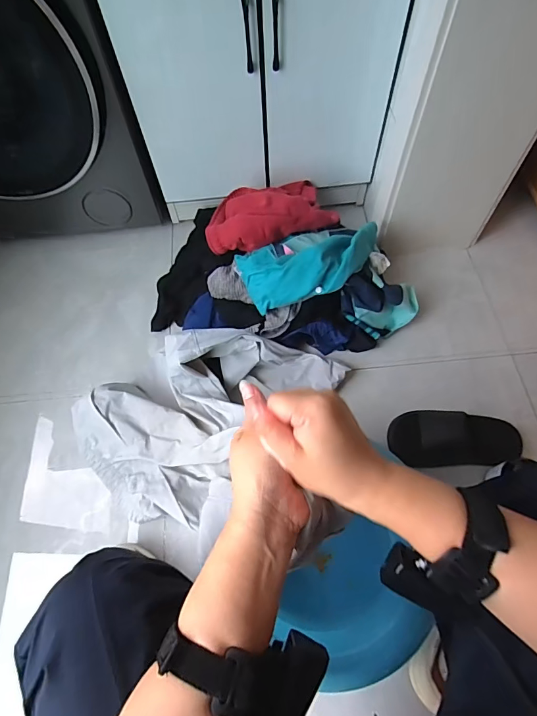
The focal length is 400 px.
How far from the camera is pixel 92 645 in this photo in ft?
0.92

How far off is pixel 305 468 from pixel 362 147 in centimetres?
102.6

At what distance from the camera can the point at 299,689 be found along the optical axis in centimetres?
28.1

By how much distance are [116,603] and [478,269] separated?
1.09 m

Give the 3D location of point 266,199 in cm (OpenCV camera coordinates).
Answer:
(-0.5, -34.0, 85.7)

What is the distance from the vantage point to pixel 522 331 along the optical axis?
969 mm

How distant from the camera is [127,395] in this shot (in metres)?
0.84

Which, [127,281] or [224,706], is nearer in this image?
[224,706]

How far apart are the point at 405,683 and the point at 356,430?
0.62m

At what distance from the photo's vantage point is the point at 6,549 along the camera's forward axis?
0.80 meters

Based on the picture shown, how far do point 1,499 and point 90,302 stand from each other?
0.51 metres

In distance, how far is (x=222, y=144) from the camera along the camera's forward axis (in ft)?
3.48

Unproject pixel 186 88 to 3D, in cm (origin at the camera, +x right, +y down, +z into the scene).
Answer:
(-19.9, -65.6, 97.5)

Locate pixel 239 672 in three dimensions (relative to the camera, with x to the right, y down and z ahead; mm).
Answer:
(-18, 201, 255)

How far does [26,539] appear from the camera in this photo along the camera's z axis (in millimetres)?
809

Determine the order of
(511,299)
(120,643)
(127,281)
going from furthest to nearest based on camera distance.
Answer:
(127,281) > (511,299) > (120,643)

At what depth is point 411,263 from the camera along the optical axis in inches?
38.62

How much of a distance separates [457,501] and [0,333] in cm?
111.8

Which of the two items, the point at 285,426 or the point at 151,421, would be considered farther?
the point at 151,421

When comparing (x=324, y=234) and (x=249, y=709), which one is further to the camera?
(x=324, y=234)

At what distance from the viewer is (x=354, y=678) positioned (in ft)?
1.99

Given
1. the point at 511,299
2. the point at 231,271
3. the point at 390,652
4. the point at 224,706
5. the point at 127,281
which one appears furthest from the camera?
the point at 127,281

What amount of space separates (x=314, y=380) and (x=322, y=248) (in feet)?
0.94
